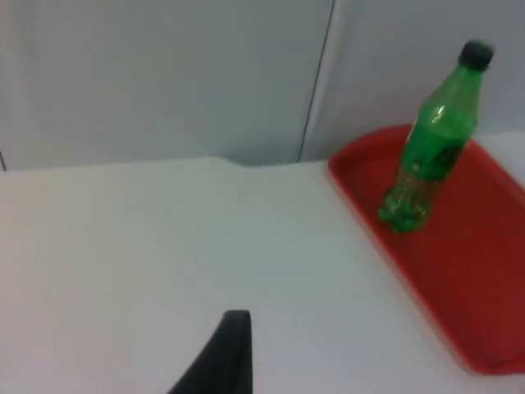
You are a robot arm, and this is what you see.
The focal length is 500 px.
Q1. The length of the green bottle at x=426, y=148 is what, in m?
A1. 0.254 m

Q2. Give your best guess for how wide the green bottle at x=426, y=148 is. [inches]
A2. 2.3 in

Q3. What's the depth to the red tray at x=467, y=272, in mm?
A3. 632 mm

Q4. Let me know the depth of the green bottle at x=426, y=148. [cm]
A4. 56.3 cm

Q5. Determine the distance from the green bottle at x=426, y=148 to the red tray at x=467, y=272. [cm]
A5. 17.8 cm

